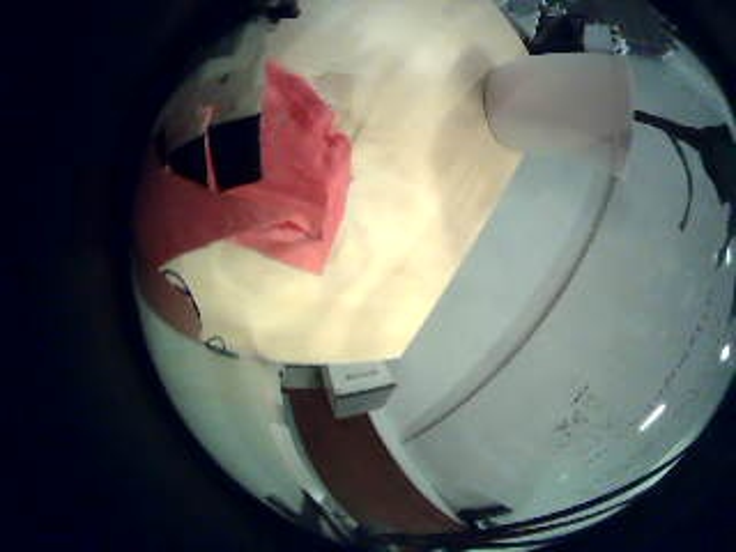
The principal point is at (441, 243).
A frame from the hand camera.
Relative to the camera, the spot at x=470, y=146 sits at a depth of 24.8 cm.
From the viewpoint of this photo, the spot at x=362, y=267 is 23.6 cm away.
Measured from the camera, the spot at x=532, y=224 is 69.7 cm away.
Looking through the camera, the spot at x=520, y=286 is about 67.4 cm away.
